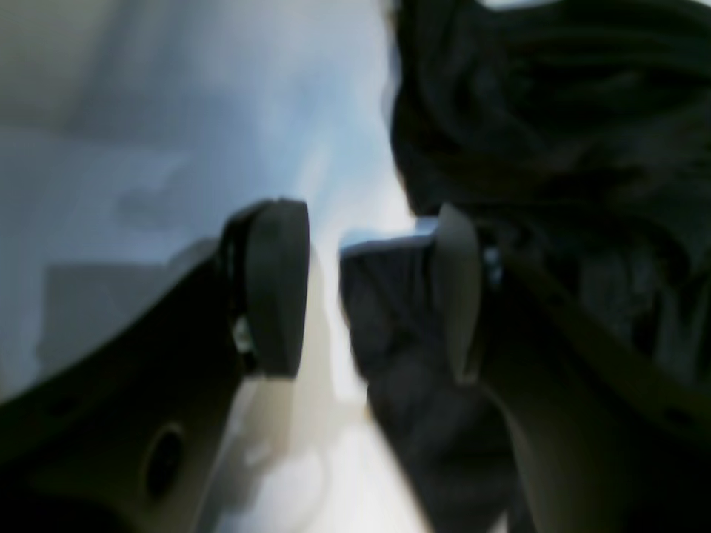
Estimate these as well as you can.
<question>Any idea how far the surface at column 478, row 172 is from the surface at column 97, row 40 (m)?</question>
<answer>Around 0.191 metres.</answer>
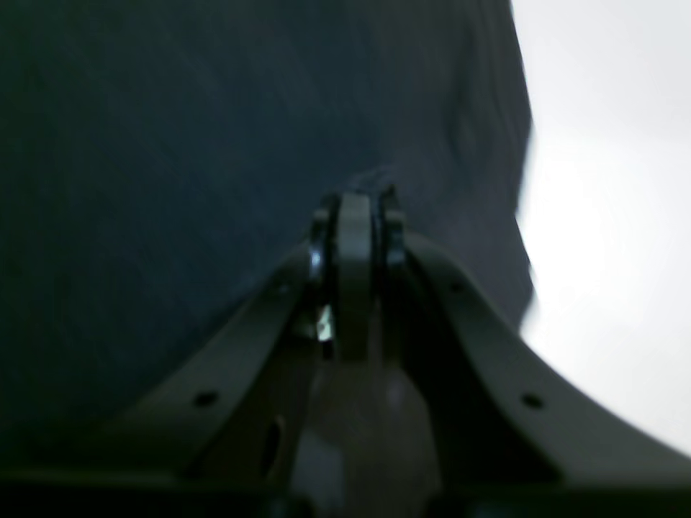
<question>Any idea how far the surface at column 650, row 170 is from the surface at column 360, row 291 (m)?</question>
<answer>Around 0.204 metres.</answer>
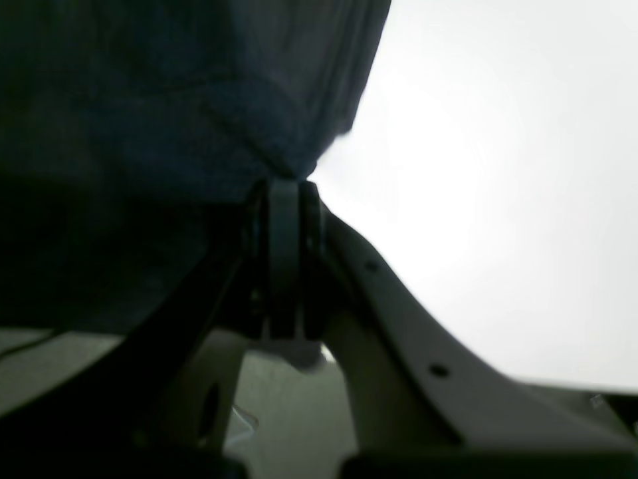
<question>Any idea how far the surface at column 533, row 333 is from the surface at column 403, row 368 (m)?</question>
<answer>Around 0.236 metres.</answer>
